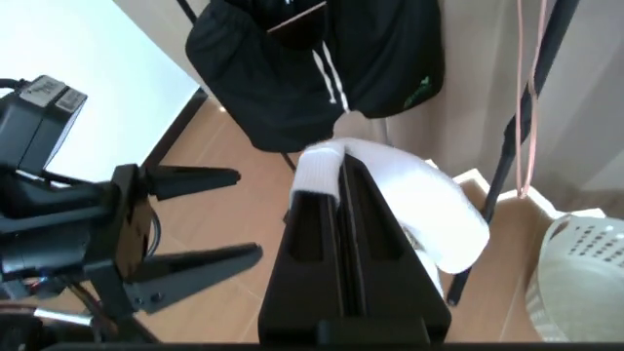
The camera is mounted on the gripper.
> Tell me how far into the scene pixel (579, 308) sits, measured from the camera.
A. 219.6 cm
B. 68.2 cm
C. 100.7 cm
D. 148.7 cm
C.
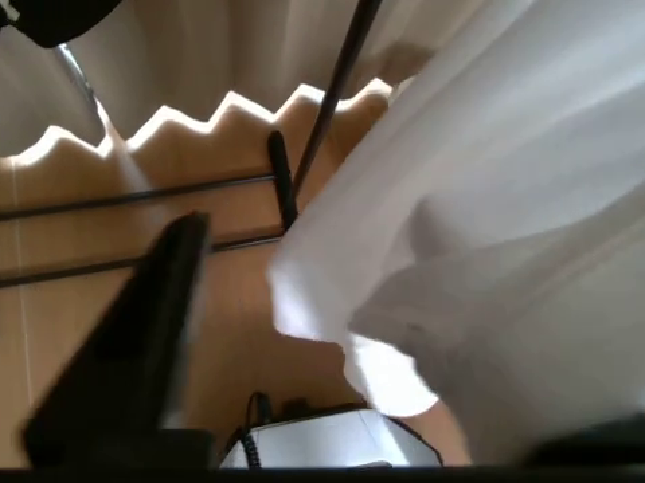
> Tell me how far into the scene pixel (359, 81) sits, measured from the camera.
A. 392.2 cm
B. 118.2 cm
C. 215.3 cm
B.
